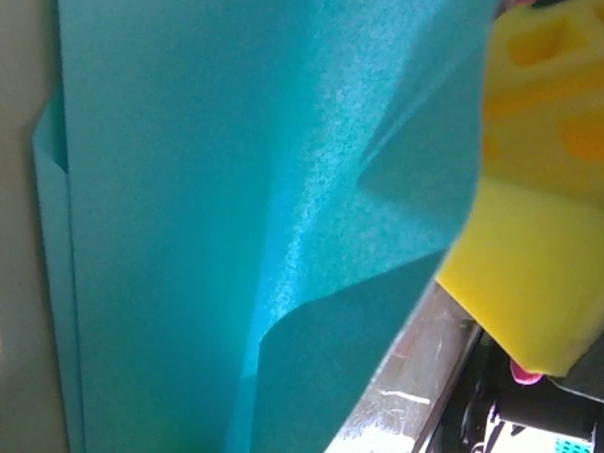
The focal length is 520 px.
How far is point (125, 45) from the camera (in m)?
0.06
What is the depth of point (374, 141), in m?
0.08
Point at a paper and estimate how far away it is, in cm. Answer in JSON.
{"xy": [268, 133], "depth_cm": 8.7}
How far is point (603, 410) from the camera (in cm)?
31.1
